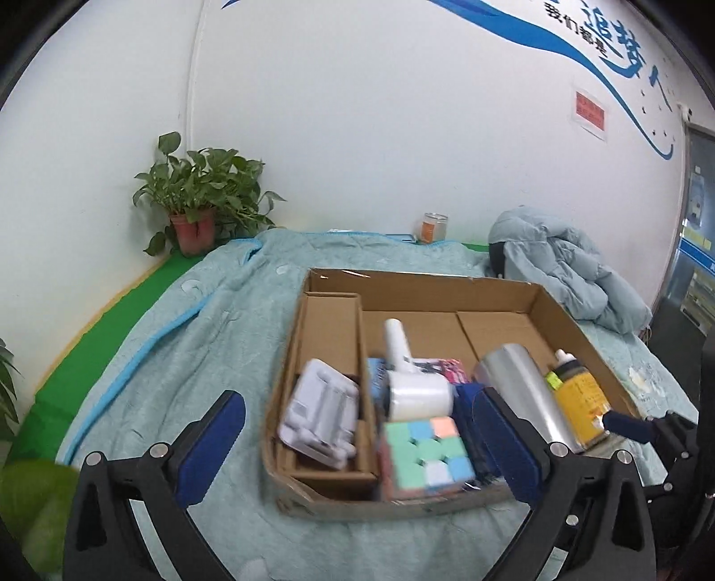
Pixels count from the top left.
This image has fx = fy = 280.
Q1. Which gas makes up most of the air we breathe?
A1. Nitrogen makes up most of the air we breathe.

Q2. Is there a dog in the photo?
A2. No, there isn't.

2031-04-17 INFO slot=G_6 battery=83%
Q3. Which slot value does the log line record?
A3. The log line records the slot as G_6.

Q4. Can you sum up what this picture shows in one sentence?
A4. A cardboard box holding a Rubik's-style cube, a bottle, a silver cylinder and other small items sits on a pale blue-green cloth, with black and blue gripper fingers in front and a potted plant behind.

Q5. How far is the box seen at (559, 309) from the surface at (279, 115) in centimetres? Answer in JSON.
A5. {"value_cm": 96.0}

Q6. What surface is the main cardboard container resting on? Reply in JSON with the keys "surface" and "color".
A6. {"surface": "cloth cover", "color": "pale blue-green"}

